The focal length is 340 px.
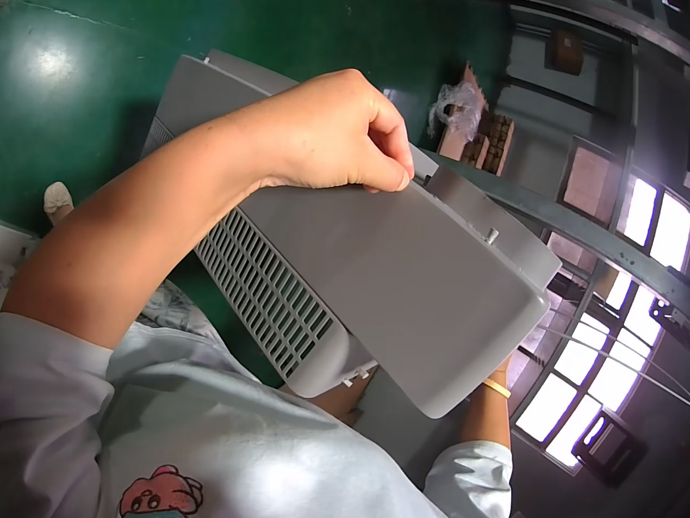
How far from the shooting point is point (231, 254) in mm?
336

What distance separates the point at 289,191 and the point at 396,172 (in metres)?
0.115

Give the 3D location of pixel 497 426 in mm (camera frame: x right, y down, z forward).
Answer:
(231, 230, 402)

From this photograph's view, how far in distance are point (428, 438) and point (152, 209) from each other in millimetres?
2502

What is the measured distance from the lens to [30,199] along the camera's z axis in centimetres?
64.1

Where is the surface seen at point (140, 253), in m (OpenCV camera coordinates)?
(-0.100, -0.003, 0.143)

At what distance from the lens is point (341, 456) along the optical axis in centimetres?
22.9

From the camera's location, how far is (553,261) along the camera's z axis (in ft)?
0.692

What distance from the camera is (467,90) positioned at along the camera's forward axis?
2222 mm

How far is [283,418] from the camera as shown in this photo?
25.5 centimetres

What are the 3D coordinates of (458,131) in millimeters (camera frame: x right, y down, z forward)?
(966, -1026, 2498)

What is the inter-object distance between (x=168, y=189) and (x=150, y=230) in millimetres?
22

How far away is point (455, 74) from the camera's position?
95.72 inches

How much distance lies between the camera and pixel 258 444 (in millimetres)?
200

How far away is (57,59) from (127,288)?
0.983 metres

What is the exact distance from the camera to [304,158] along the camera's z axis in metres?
0.166

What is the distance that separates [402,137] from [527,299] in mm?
129

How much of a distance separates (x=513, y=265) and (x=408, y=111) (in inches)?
94.31
